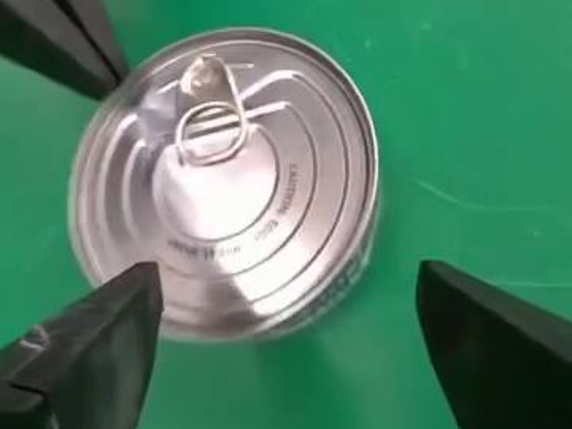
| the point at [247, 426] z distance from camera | 14.7 centimetres. |
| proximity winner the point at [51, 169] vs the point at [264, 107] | The point at [264, 107]. |
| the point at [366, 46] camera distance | 17.0 centimetres. |
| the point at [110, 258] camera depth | 13.5 centimetres. |
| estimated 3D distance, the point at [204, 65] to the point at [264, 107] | 2.2 centimetres. |
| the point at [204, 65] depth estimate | 14.0 centimetres. |
